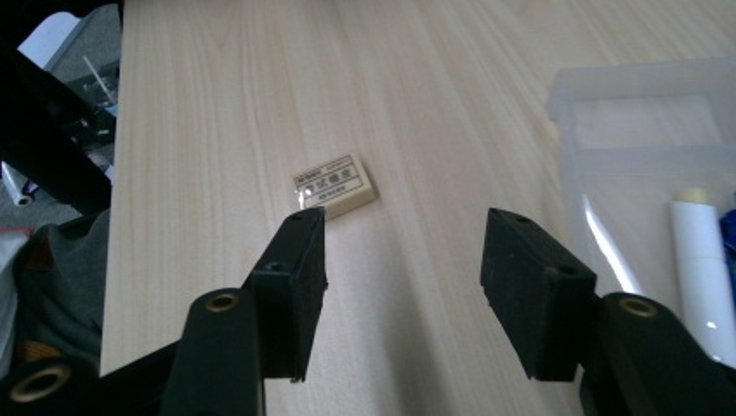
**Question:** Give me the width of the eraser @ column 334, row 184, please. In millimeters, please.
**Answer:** Around 32 millimeters across.

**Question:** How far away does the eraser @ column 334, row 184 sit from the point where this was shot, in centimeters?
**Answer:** It's about 16.6 centimeters away.

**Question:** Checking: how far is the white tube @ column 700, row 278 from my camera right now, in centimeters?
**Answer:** The white tube @ column 700, row 278 sits about 12.9 centimeters away.

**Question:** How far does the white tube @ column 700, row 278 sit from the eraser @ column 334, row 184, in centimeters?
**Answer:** About 13.9 centimeters apart.

